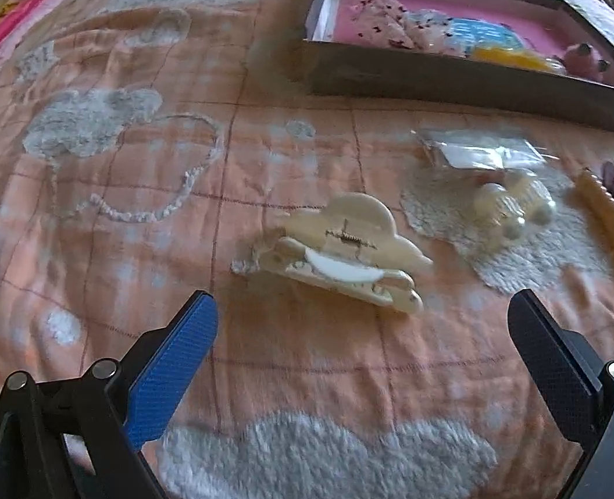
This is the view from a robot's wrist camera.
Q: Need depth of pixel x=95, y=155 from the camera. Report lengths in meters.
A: 0.205 meters
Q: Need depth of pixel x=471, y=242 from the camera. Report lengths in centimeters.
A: 17.3 centimeters
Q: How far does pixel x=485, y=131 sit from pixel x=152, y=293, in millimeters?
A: 217 millimeters
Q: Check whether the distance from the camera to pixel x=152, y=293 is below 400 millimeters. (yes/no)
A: Yes
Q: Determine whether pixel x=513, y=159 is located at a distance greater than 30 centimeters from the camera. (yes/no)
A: No
